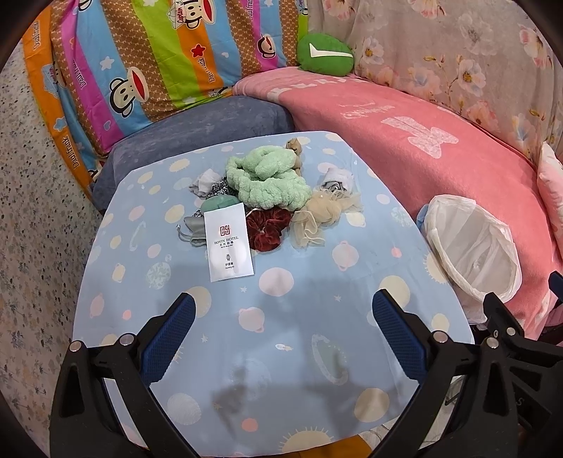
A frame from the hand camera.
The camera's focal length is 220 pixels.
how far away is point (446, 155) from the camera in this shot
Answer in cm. Approximately 44.2 cm.
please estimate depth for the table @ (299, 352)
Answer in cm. Approximately 23.2 cm.
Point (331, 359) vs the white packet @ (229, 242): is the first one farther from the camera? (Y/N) N.
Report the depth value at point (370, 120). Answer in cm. Approximately 55.0 cm.
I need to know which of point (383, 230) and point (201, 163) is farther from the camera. Point (201, 163).
